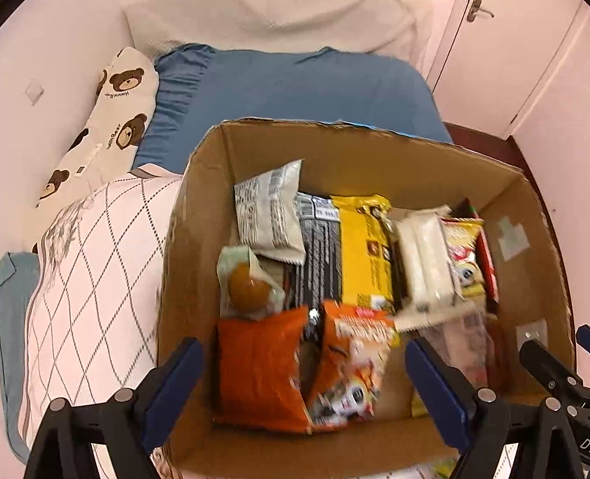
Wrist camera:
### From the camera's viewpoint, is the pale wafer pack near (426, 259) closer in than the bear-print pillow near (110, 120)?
Yes

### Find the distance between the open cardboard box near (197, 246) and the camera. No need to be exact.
Estimated at 19 centimetres.

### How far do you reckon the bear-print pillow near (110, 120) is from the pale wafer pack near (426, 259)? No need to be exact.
approx 119 centimetres

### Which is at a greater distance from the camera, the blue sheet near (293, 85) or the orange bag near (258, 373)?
I think the blue sheet.

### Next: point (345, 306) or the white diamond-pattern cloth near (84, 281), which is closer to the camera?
That's point (345, 306).

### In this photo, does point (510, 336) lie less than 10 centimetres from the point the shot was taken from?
No

